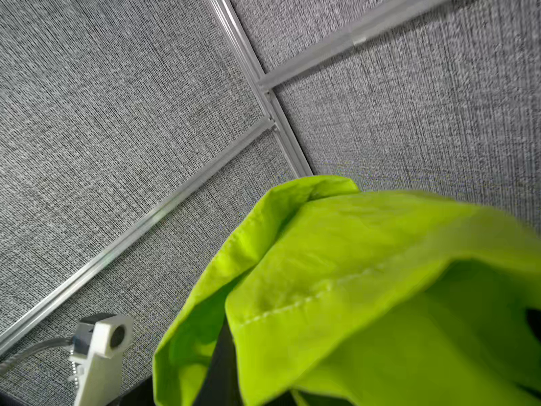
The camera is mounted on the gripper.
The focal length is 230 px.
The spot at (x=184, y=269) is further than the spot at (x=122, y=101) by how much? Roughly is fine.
0.14 m
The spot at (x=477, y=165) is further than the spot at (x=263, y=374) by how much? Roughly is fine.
0.36 m
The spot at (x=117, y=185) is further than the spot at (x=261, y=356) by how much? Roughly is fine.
0.41 m
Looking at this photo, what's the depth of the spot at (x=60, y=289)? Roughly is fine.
0.43 m
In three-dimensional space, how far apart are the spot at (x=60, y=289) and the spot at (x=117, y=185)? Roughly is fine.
0.23 m
